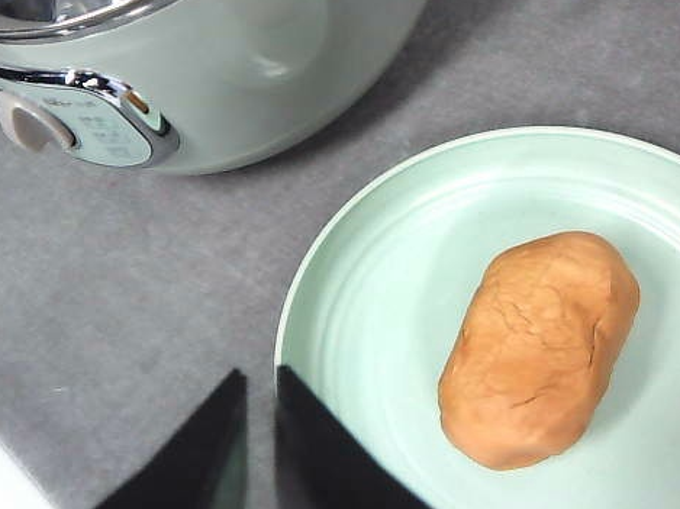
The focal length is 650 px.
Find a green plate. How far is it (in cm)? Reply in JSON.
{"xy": [393, 277], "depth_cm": 29.8}
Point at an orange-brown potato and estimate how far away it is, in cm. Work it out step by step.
Pixel: (540, 348)
Endpoints: (489, 467), (584, 233)
Span in the image = √((584 − 489)² + (467 − 233)²) = 253 px
Actual span ≈ 8.8 cm
Depth = focal length × actual span ÷ span in the image = 650 × 8.8 ÷ 253 = 22.6 cm
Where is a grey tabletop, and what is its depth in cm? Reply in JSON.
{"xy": [71, 266], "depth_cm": 37.4}
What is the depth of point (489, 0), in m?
0.337
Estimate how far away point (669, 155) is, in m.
0.254
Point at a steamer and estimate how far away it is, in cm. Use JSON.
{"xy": [218, 76], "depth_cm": 26.5}
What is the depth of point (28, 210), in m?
0.402
